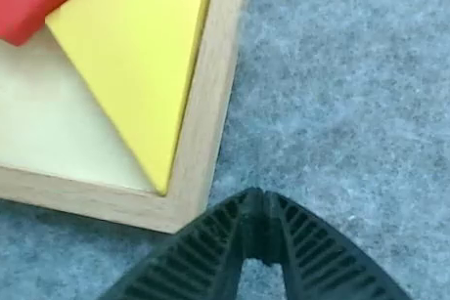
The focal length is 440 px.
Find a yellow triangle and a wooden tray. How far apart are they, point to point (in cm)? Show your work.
Yellow triangle: pixel (128, 31), depth ≈ 13.5 cm
Wooden tray: pixel (43, 147), depth ≈ 14.0 cm
Offset across the image ≈ 4.6 cm
Depth offset = 14.0 - 13.5 = 0.5 cm
Straight-line distance = √(offset across the image² + depth offset²) = √(4.6² + 0.5²) = 4.6 cm
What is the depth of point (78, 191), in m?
0.130
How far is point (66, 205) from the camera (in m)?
0.130
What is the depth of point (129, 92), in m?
0.132
